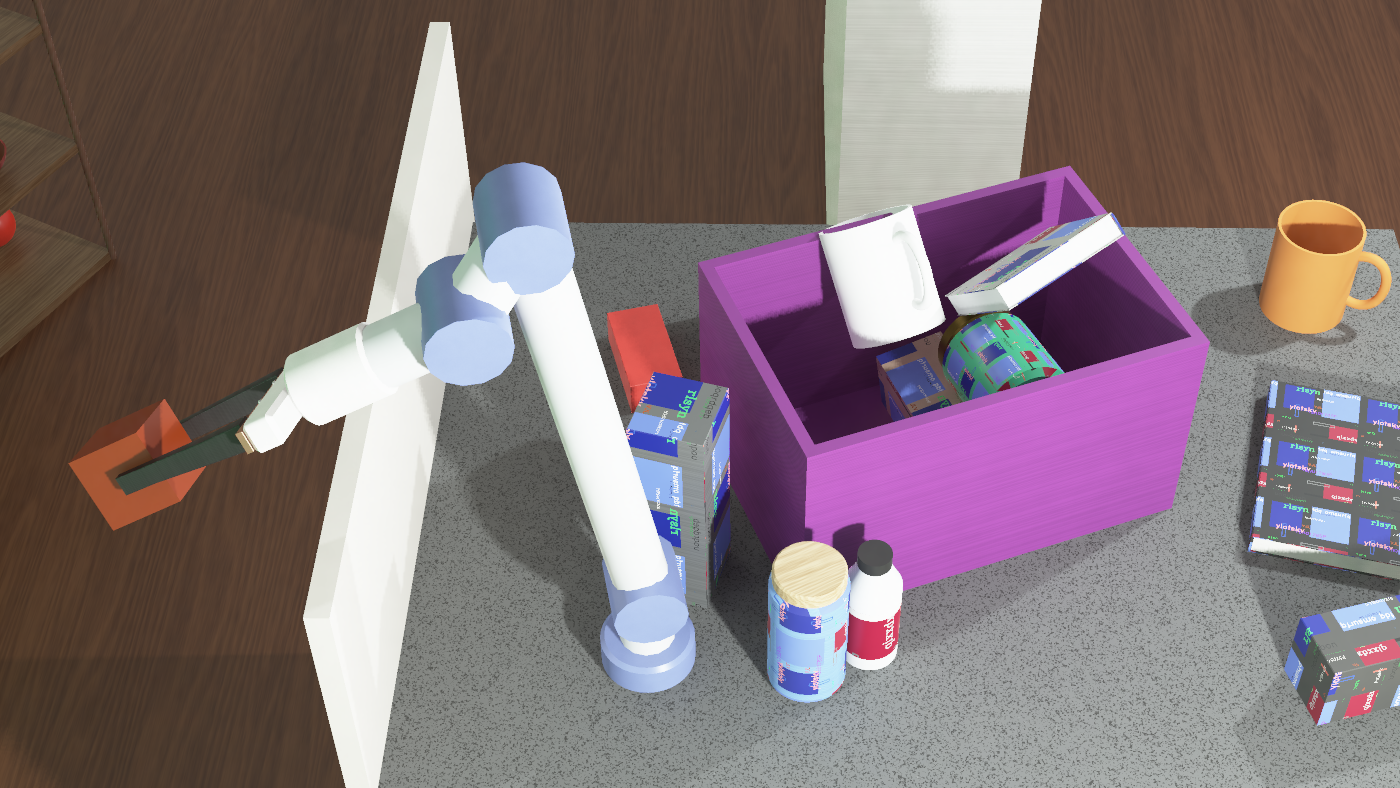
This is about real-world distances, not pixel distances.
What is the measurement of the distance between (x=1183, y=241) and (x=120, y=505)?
120.0 centimetres

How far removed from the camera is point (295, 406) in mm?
1449

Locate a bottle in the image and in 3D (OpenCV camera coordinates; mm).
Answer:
[873,607], at (148, 183, 1721)

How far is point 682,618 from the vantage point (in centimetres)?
171.2

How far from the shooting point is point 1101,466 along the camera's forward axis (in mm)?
1824

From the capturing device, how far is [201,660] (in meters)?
2.790

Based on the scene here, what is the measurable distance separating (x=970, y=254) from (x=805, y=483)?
372mm

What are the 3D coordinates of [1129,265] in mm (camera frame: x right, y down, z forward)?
(392, -117, 1837)

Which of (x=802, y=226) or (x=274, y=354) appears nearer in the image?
(x=802, y=226)

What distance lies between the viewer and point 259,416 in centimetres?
141.5

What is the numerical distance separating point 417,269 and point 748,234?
1.500 feet

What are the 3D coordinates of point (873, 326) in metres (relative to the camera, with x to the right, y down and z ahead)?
(0.158, -0.061, 1.830)

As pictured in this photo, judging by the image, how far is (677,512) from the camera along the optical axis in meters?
1.751

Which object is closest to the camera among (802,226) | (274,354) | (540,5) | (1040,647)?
(1040,647)

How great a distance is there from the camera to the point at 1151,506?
1898 millimetres

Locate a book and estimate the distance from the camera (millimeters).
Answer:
(1035, 265), 1713 millimeters

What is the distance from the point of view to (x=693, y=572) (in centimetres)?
180.3

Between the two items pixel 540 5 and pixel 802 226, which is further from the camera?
pixel 540 5

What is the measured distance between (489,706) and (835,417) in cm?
46.9
